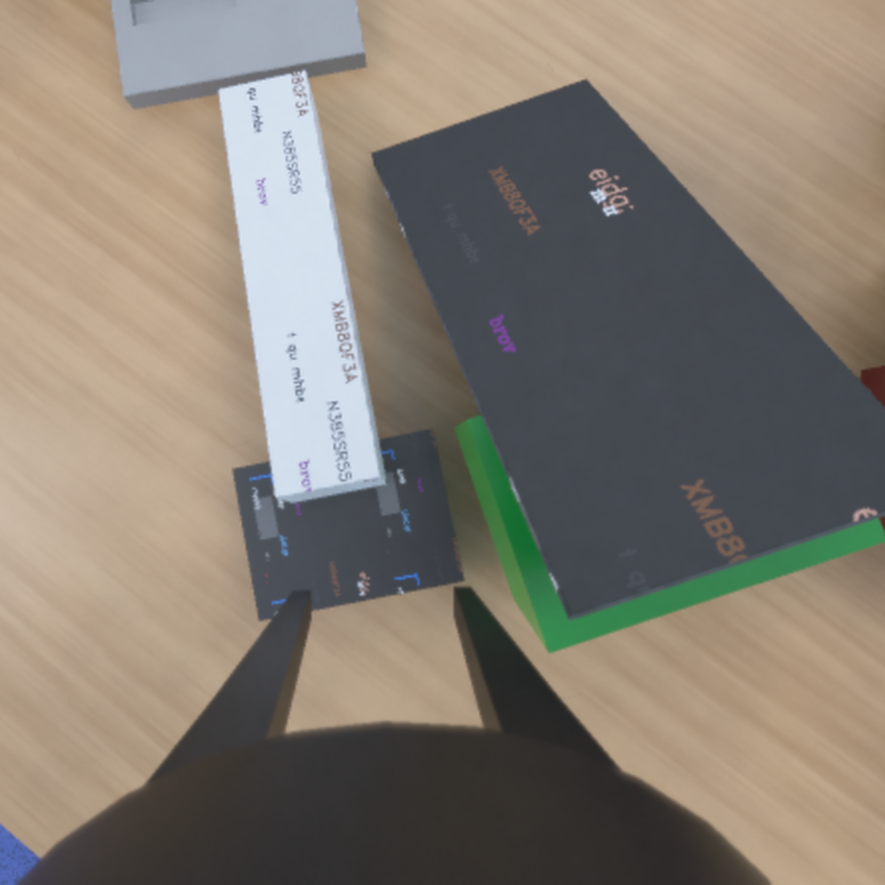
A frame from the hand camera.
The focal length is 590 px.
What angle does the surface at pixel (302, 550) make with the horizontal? 0°
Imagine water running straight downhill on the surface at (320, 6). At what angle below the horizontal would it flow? 0°
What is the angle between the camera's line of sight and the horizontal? 87°
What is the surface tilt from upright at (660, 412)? 62°
